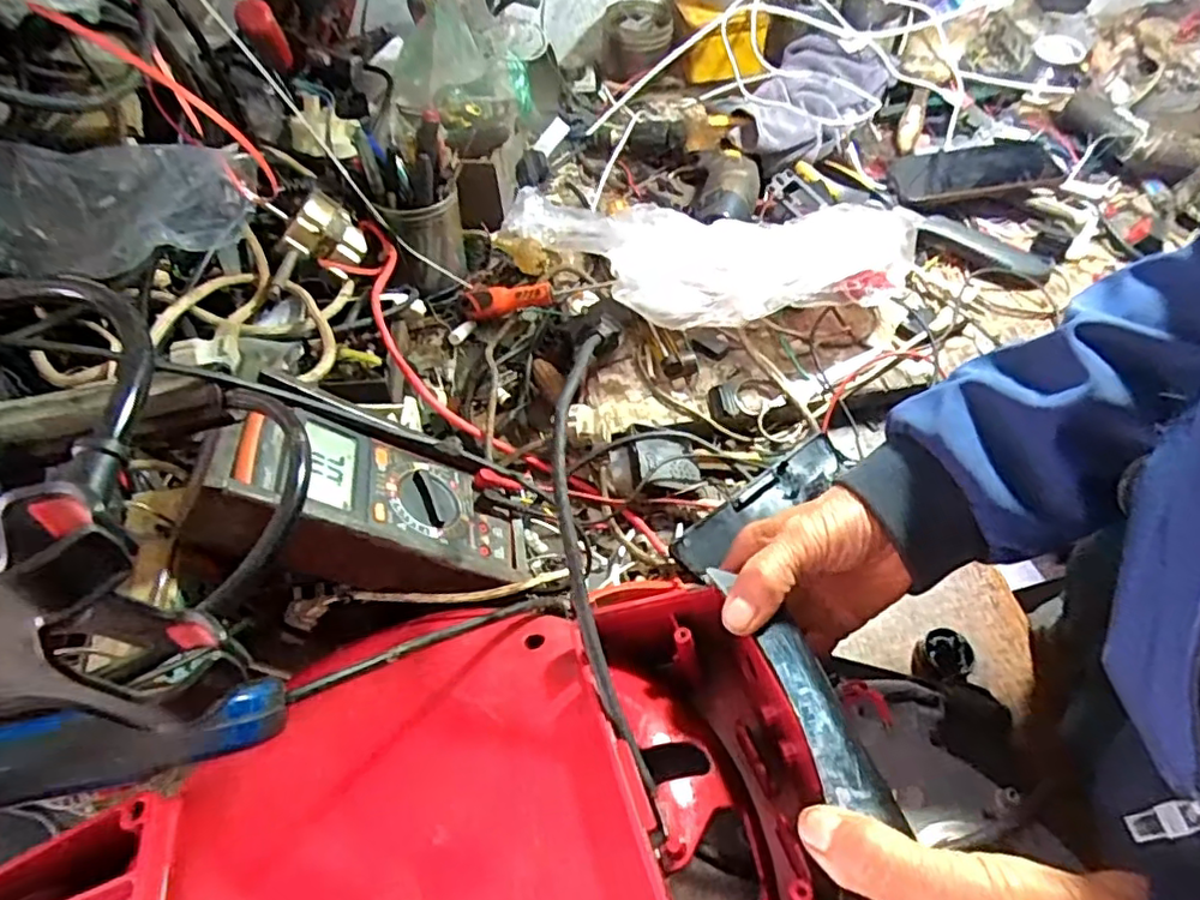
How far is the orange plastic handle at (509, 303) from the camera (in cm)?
64.9
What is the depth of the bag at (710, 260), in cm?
58.2
